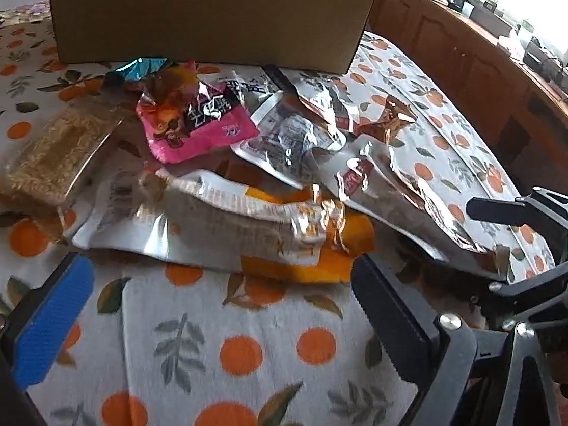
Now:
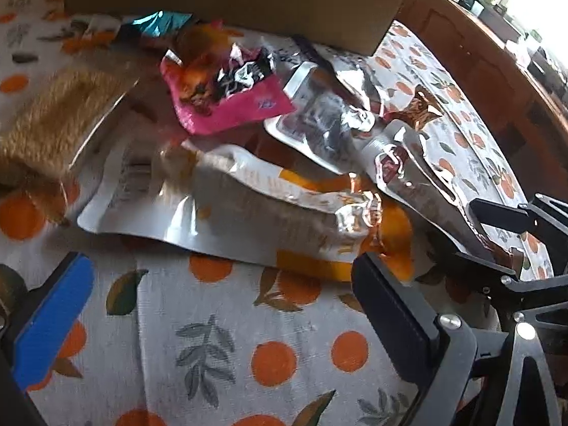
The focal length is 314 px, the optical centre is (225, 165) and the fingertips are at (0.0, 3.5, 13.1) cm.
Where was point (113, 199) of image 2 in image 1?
[102, 221]
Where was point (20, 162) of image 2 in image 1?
[25, 195]
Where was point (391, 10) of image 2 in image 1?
[358, 30]
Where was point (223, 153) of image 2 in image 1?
[192, 178]
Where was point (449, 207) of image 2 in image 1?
[418, 212]
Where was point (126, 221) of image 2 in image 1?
[112, 238]
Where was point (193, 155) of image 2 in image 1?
[163, 181]
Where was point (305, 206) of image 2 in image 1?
[263, 217]
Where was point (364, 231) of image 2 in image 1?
[321, 236]
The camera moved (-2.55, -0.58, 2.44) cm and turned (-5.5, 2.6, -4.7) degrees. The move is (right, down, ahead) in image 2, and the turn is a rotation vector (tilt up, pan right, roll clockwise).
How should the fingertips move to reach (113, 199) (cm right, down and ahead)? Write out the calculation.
Match in image 1: (102, 221)
Lens distortion: too large to triangulate
Depth: about 13.4 cm
Right of the camera: about -5.0 cm
Down from the camera: about 1.5 cm
Offset = (right, down, depth) - fingertips = (-5.0, 1.5, 13.4) - (0.0, 3.5, 13.1) = (-5.0, -2.0, 0.3) cm
Is that point where the fingertips would close? no
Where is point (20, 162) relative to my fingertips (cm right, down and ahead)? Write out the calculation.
Match in image 1: (25, 195)
Lens distortion: too large to triangulate
Depth: about 11.7 cm
Right of the camera: about -9.1 cm
Down from the camera: about -0.1 cm
Offset = (right, down, depth) - fingertips = (-9.1, -0.1, 11.7) - (0.0, 3.5, 13.1) = (-9.1, -3.6, -1.4) cm
Is that point where the fingertips would close? no
